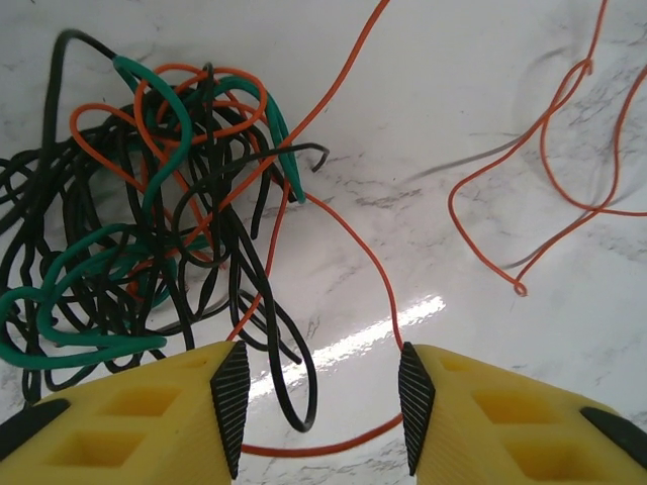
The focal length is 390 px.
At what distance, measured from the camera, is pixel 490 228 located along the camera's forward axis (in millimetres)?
182

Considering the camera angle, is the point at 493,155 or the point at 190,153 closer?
the point at 190,153

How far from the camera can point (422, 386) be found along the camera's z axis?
0.082m

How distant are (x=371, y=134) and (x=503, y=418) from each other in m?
0.122

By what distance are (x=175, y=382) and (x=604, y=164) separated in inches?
8.35

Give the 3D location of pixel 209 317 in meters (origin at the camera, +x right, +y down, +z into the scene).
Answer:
(-0.046, 0.031, 0.162)

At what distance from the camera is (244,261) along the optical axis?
15.5 centimetres

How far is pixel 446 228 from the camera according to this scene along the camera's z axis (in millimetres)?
178

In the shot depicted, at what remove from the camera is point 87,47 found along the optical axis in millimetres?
141

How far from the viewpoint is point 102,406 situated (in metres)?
0.065

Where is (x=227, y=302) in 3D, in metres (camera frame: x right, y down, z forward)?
(-0.039, 0.025, 0.162)

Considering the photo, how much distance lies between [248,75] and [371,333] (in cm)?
11.8

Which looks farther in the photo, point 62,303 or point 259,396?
point 259,396

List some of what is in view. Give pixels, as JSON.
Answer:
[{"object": "orange cable", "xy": [336, 447]}, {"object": "cables", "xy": [152, 231]}]

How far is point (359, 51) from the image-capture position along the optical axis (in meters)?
0.160

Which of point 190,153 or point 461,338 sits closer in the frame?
point 190,153

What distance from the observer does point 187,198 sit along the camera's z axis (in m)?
0.137

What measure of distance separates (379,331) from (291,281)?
47 mm
